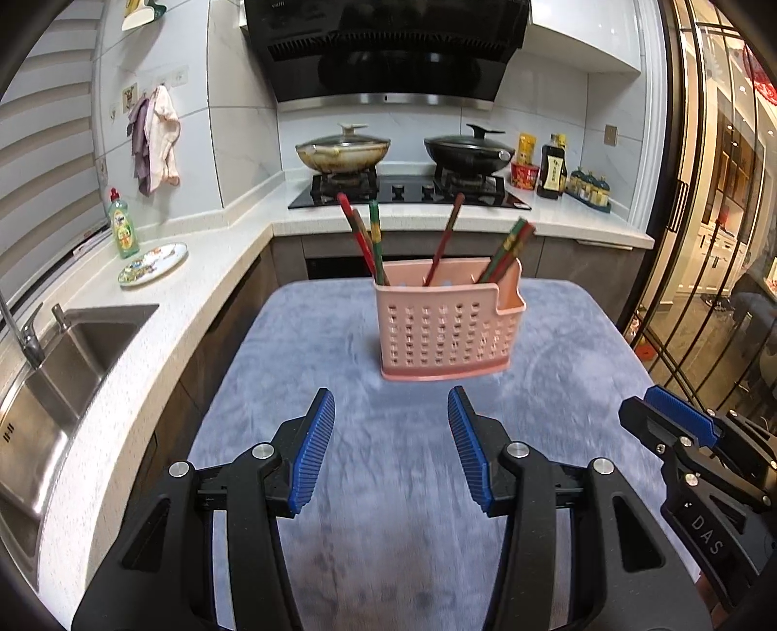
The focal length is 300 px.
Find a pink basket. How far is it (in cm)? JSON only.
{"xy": [454, 327], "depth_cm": 34.7}
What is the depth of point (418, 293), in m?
0.315
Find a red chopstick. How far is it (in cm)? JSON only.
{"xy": [341, 195], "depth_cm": 26.8}
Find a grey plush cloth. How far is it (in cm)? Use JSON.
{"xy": [392, 544], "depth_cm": 22.4}
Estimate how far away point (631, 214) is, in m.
0.846
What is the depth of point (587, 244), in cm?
80.0
